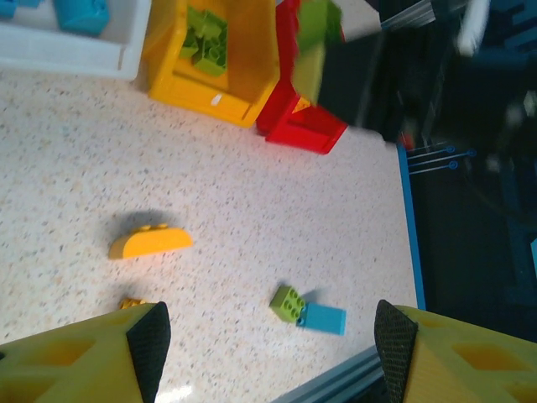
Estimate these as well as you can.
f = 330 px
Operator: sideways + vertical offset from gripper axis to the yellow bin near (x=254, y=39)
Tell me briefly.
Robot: It's 2.3 centimetres to the left and 6.8 centimetres up.
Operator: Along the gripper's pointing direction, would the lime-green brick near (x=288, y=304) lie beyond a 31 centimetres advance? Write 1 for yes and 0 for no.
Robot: 0
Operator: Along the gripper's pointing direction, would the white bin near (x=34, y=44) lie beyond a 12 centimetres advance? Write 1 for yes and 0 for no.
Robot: 1
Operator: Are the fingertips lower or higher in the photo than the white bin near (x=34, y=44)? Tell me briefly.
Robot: The fingertips are lower in the photo.
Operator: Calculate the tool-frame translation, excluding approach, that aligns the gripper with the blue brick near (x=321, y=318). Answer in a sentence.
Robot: It's 6.1 centimetres to the right and 24.5 centimetres down in the gripper's frame.
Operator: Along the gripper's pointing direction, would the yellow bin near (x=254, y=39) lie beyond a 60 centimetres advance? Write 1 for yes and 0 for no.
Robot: 0
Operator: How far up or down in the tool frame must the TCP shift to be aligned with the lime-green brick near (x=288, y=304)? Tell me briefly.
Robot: Shift 20.7 centimetres down.
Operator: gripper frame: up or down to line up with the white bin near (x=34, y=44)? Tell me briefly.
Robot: It's up in the gripper's frame.
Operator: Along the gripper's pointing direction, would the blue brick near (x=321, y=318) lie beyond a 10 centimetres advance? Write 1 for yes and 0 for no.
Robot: 1
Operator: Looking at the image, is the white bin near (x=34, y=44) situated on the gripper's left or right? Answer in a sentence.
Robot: Relative to the gripper, the white bin near (x=34, y=44) is on the left.
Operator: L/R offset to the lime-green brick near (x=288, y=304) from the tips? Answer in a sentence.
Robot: The TCP must translate sideways to align with the lime-green brick near (x=288, y=304), by 1.8 centimetres to the right.
